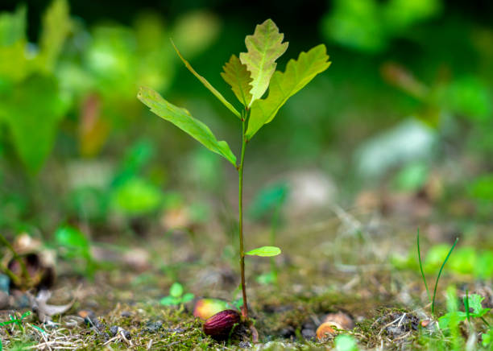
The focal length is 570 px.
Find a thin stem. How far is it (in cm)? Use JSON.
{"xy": [241, 220], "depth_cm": 29.9}
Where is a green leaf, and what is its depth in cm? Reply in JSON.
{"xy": [185, 122], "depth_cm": 29.1}
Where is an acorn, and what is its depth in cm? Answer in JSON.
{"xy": [210, 307], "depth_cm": 32.5}
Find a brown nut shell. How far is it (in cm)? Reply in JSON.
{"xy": [221, 324], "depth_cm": 30.1}
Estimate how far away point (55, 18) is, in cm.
42.5
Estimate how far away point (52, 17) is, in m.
0.424
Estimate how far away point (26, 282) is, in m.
0.358
